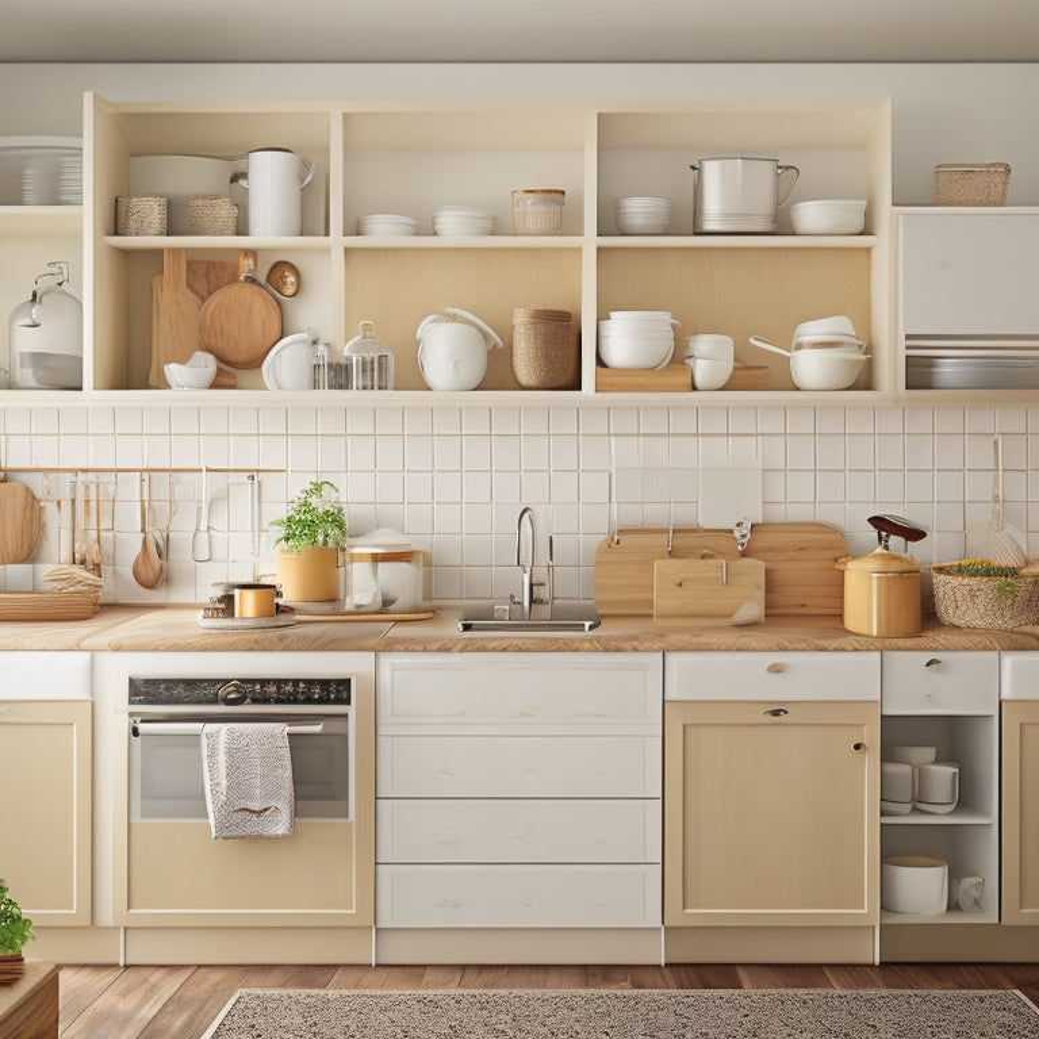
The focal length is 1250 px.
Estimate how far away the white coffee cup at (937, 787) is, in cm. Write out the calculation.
Edges: (915, 784), (959, 784)
True span ≈ 12.2 cm
Span in pixels = 959 - 915 = 44 px
Distance from the camera = focal length · true span / span in pixels = 1250 · 12.2 / 44 = 346.6 cm
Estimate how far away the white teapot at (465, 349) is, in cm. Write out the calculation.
Edges: (417, 347), (502, 347)
True span ≈ 24.6 cm
Span in pixels = 502 - 417 = 85 px
Distance from the camera = focal length · true span / span in pixels = 1250 · 24.6 / 85 = 361.8 cm
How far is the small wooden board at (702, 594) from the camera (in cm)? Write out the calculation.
Edges: (653, 590), (765, 590)
True span ≈ 32.6 cm
Span in pixels = 765 - 653 = 112 px
Distance from the camera = focal length · true span / span in pixels = 1250 · 32.6 / 112 = 363.8 cm
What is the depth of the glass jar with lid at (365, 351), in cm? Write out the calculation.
Edges: (368, 321), (368, 391)
True span ≈ 20.4 cm
Span in pixels = 391 - 321 = 70 px
Distance from the camera = focal length · true span / span in pixels = 1250 · 20.4 / 70 = 364.3 cm
